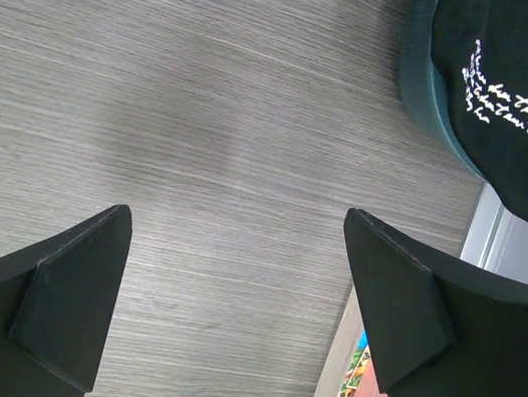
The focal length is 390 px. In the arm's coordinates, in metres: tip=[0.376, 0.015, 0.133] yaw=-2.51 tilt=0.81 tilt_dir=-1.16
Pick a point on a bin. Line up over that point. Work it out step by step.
Bin: at (426, 58)
Where the gripper would land: (198, 180)
Error right in the picture ≈ 0.111 m
Error up in the picture ≈ 0.072 m
Picture right, in the arm's axes = (cos(yaw), sin(yaw)) = (cos(-2.51), sin(-2.51)) = (-0.807, -0.590)
Picture up, in the arm's axes = (-sin(yaw), cos(yaw)) = (0.590, -0.807)
Move = error right × picture right + error up × picture up = 0.111 × (-0.807, -0.590) + 0.072 × (0.590, -0.807) = (-0.047, -0.124) m
Goal = tip + move = (0.376, 0.015) + (-0.047, -0.124) = (0.329, -0.109) m
Distance to move = √((-0.047)² + (-0.124)²) = 0.133 m
Lined up before the move (within 0.02 m)? 0.133 ≥ 0.02, so no
